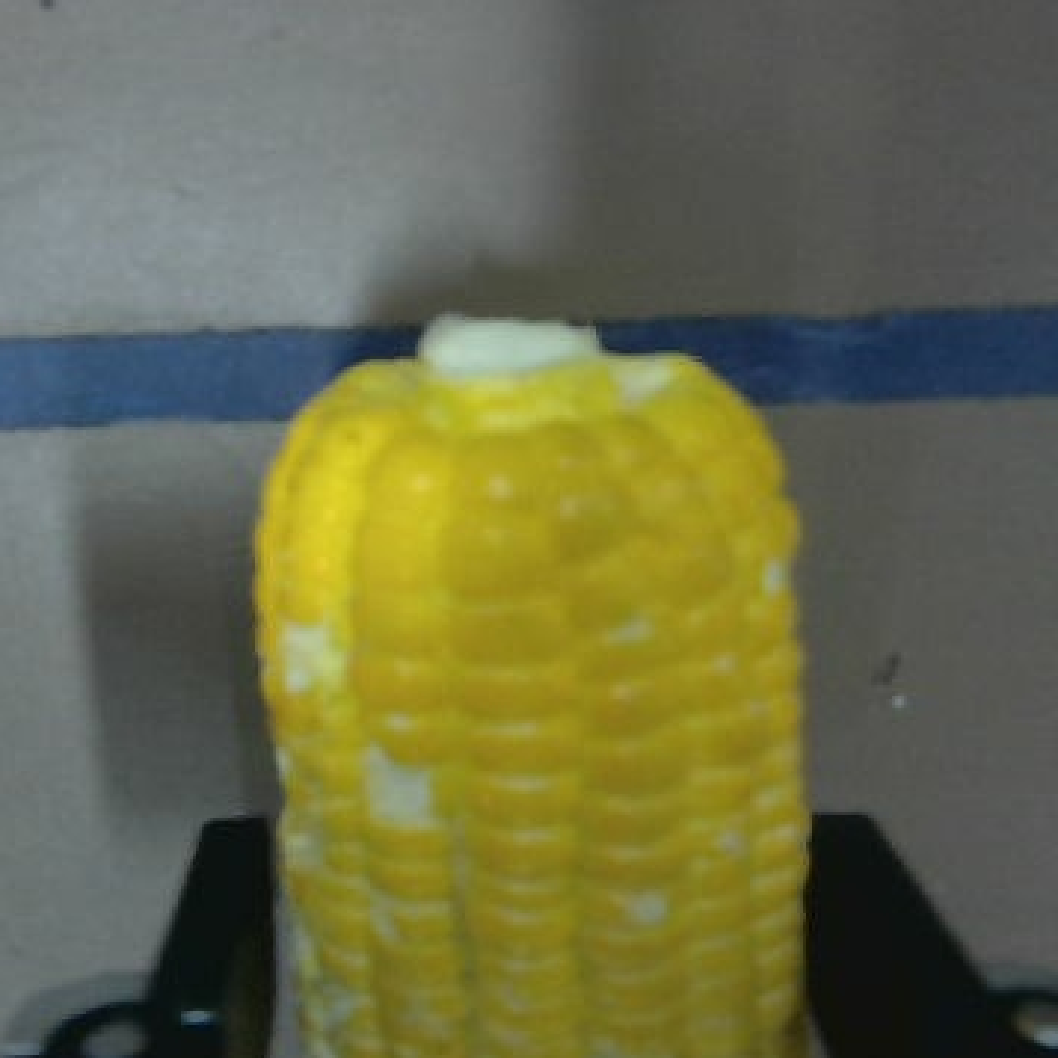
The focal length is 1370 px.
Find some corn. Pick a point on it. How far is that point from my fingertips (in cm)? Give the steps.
Where the fingertips would meet: at (532, 888), depth ≈ 16.0 cm
Corn: at (526, 537), depth ≈ 10.7 cm
Ahead = object depth - fingertip depth = 10.7 - 16.0 = -5.3 cm
Right of the fingertips ≈ -0.4 cm
Down from the fingertips ≈ -4.7 cm
Straight-line distance = sqrt(ahead^2 + right^2 + down^2) = sqrt((-5.3)^2 + (-0.4)^2 + (-4.7)^2) = 7.1 cm
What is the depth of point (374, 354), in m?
0.148
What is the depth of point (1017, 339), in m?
0.148
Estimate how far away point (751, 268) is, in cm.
14.6
